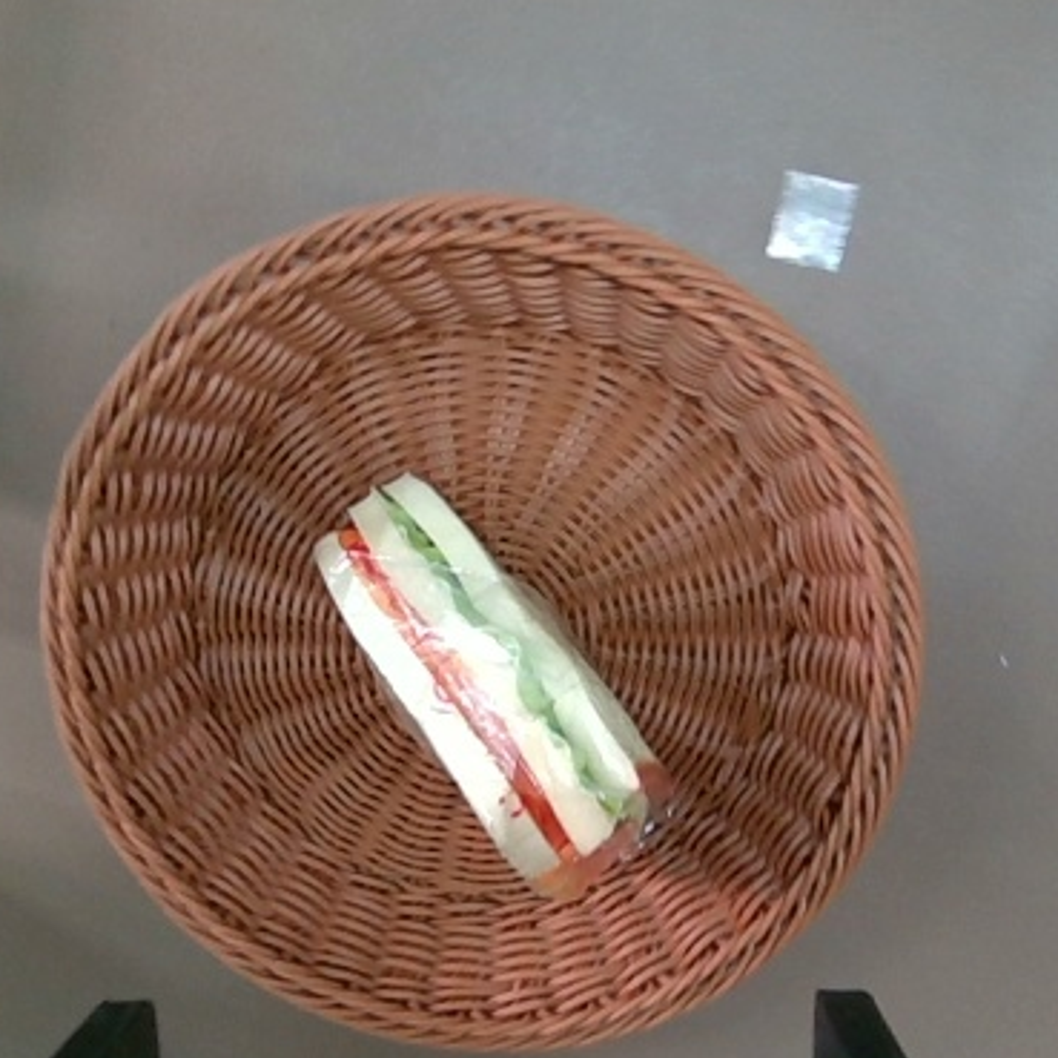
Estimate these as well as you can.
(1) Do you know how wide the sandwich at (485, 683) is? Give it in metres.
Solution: 0.053 m.
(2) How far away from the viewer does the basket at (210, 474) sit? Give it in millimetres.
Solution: 399 mm.
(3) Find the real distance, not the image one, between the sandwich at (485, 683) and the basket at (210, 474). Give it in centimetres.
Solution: 14.1 cm.
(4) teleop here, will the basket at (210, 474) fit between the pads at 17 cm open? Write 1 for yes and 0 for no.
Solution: 0
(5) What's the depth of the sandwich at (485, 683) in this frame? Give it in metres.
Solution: 0.335 m.
